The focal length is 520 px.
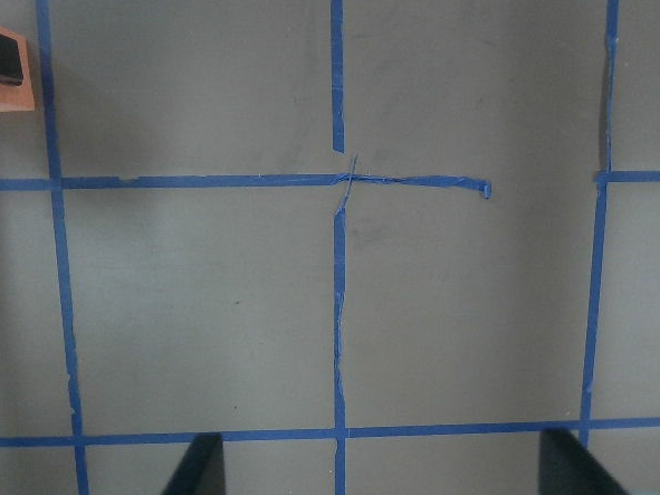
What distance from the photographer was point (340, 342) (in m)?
0.471

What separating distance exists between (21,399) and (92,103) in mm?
273

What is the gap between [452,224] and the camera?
1.505 ft

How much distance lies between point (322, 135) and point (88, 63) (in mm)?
200

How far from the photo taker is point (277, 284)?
462 mm

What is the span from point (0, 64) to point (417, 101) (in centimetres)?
30.6

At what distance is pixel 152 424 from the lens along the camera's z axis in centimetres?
47.8

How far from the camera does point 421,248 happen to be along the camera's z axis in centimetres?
46.1

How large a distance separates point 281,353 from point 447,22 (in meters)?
0.320

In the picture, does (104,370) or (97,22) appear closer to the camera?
(97,22)

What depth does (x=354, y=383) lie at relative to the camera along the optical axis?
0.478m

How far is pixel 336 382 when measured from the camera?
477 millimetres

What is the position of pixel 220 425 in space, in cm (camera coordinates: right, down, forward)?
(-10.2, 16.5, 48.0)

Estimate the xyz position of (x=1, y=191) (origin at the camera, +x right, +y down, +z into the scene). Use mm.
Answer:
(-278, -47, 444)

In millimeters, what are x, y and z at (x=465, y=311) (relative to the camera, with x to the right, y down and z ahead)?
(123, 58, 471)

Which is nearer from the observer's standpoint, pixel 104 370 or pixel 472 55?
pixel 472 55

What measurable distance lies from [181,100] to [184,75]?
0.79 inches

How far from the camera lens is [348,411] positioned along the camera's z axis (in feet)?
1.581

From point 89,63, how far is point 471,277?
373 mm

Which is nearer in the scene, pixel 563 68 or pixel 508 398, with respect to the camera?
pixel 563 68

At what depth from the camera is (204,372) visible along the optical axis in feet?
1.550
